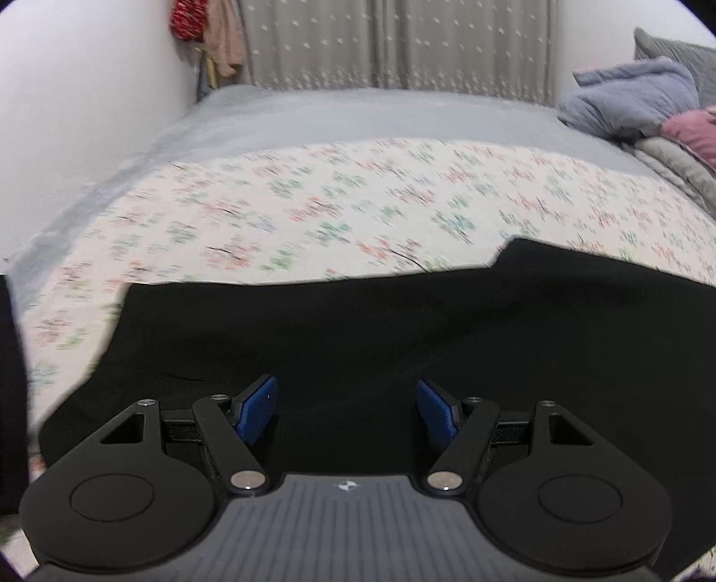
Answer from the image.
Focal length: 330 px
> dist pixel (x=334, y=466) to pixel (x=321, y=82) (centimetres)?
Around 225.0 cm.
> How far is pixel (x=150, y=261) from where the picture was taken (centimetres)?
Roughly 29.2 cm.
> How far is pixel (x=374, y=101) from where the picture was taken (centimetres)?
It's roughly 83.4 cm from the lens.
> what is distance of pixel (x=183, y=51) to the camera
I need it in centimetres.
Depth: 152.1 cm.
